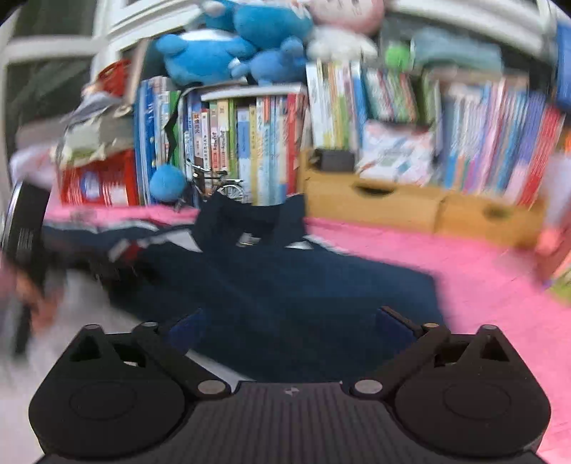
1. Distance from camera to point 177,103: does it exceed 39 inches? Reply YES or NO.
NO
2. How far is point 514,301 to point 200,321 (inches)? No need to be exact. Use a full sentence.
The segment joining point 514,301 and point 200,321 has a length of 15 inches.
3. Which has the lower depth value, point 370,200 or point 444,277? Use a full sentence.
Point 370,200 and point 444,277 differ in depth, and the closer of them is point 444,277.
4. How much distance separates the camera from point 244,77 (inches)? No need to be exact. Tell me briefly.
Along the camera's viewing axis, point 244,77 is 17 inches out.
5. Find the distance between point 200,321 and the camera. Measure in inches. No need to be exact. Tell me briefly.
Point 200,321 is at a depth of 5 inches.
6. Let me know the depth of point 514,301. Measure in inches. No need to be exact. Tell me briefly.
The camera's distance to point 514,301 comes out to 11 inches.
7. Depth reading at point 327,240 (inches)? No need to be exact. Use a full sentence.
The estimated depth of point 327,240 from the camera is 14 inches.
